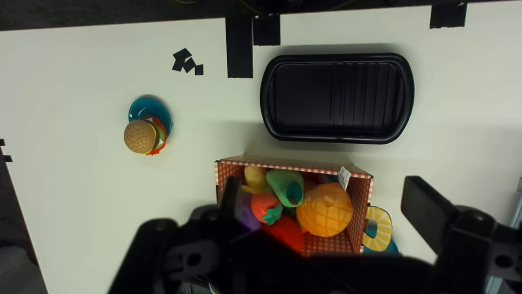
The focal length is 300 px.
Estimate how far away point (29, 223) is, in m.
0.824
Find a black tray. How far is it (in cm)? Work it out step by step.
Location: (337, 97)
Edge pixels: (259, 98), (414, 98)
Size in the image = 414 - 259 = 155 px
Physical size ~ 26.3 cm
Distance from the camera = focal length * physical size / size in the image = 300 * 26.3 / 155 = 50.9 cm
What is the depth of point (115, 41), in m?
0.601
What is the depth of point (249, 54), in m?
0.554
